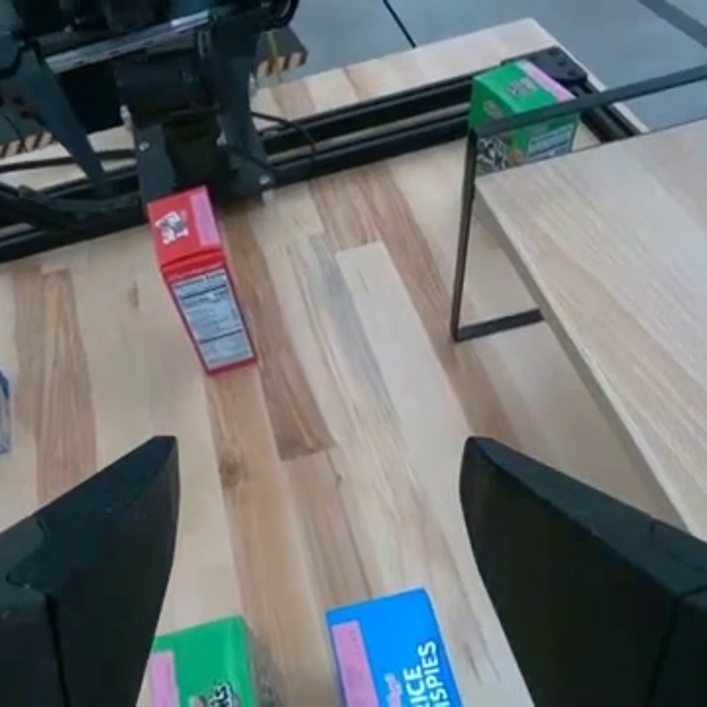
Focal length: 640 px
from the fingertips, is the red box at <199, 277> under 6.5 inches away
No
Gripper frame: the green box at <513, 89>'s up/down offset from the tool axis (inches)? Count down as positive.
-3.0
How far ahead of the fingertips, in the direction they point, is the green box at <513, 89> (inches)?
15.6
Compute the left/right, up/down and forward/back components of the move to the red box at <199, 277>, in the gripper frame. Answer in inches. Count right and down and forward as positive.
(-2.1, 1.6, 12.3)
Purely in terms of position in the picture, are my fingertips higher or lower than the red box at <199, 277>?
Lower
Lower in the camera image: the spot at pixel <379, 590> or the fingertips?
The spot at pixel <379, 590>
